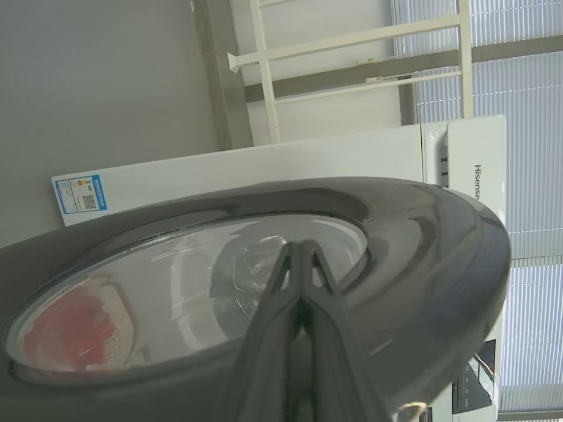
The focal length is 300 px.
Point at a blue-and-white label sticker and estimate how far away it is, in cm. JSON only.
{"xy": [80, 190], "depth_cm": 54.1}
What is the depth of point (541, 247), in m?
1.058
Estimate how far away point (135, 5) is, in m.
0.837
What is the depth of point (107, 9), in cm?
73.4
